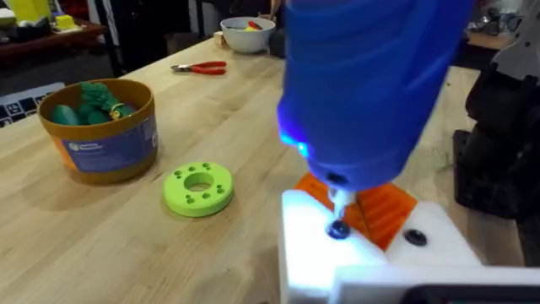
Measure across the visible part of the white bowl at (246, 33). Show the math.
True size ≈ 12.3 cm
Opposite edges: (224, 35), (269, 35)
Size in the image = 269 − 224 = 45 px
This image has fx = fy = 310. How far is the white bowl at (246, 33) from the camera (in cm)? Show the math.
Distance = focal length × true size ÷ size in the image = 310 × 12.3 ÷ 45 = 84.7 cm
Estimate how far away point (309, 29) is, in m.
0.071
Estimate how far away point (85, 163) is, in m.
0.383
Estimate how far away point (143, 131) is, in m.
0.396
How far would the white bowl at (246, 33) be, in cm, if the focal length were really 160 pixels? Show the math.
Distance = focal length × true size ÷ size in the image = 160 × 12.3 ÷ 45 = 43.7 cm
